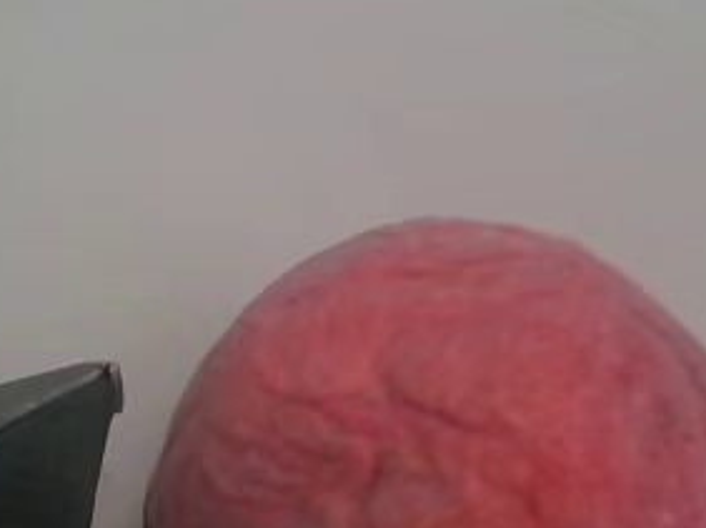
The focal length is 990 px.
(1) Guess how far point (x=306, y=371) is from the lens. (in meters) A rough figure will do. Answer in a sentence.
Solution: Seen from the camera, point (x=306, y=371) lies at a depth of 0.08 meters.
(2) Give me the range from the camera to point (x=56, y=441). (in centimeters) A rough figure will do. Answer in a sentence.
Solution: The z-distance from the camera to point (x=56, y=441) is 8 centimeters.
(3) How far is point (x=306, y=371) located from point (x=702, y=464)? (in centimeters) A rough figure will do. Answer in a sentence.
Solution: The segment joining point (x=306, y=371) and point (x=702, y=464) has a length of 3 centimeters.
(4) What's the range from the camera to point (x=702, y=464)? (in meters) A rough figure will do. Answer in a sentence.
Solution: The camera sees point (x=702, y=464) at a depth of 0.08 meters.
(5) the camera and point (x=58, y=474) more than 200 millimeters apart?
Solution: No
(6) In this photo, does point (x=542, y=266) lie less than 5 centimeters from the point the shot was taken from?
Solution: No
